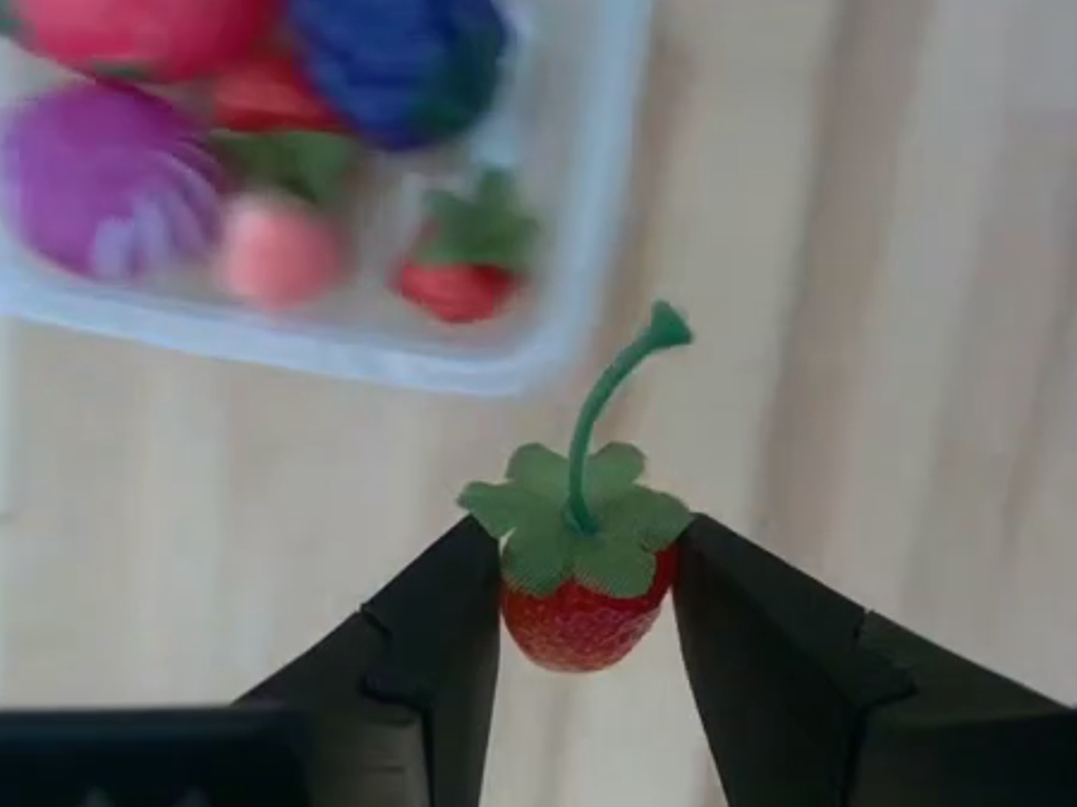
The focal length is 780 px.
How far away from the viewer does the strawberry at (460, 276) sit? ~19.2 cm.
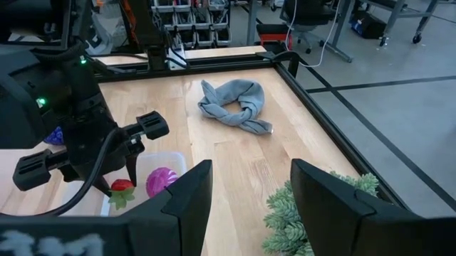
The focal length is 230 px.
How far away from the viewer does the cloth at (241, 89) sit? ~58.1 cm.
